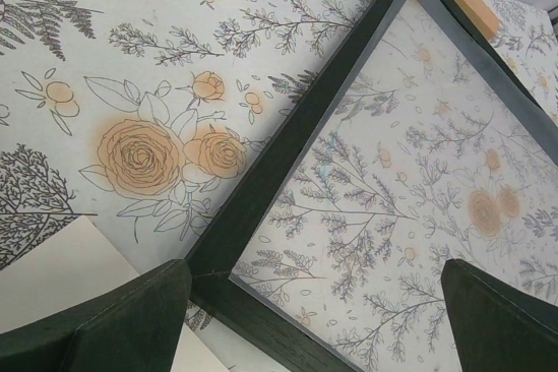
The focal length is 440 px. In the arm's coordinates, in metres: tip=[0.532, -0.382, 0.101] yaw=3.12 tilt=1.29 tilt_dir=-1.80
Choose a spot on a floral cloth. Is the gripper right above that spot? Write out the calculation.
Floral cloth: pixel (102, 79)
Going straight down, the gripper lands at: (234, 291)
Offset right in the picture ~ -0.070 m
Offset up in the picture ~ 0.096 m
Picture right, in the arm's axes = (cos(yaw), sin(yaw)) = (cos(3.12), sin(3.12)) = (-1.000, 0.022)
Picture up, in the arm's axes = (-sin(yaw), cos(yaw)) = (-0.022, -1.000)
Move = offset right * picture right + offset up * picture up = -0.070 * (-1.000, 0.022) + 0.096 * (-0.022, -1.000) = (0.068, -0.098) m
New position = tip + move = (0.532, -0.382) + (0.068, -0.098) = (0.600, -0.480) m
Length of the move = sqrt(0.068**2 + (-0.098)**2) = 0.119 m
Lined up (within 0.02 m)? 0.119 >= 0.02, so no
